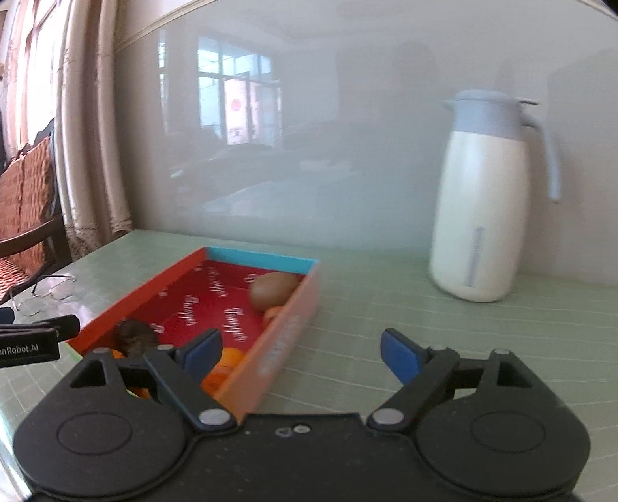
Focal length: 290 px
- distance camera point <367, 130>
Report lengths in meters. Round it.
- 0.44 meters
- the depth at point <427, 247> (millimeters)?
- 470 millimeters
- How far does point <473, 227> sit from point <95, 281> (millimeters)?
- 586 millimeters
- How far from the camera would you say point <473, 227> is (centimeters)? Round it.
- 31 centimeters
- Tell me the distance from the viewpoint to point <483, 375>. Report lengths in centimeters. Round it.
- 7 centimeters
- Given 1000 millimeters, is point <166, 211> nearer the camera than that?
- Yes
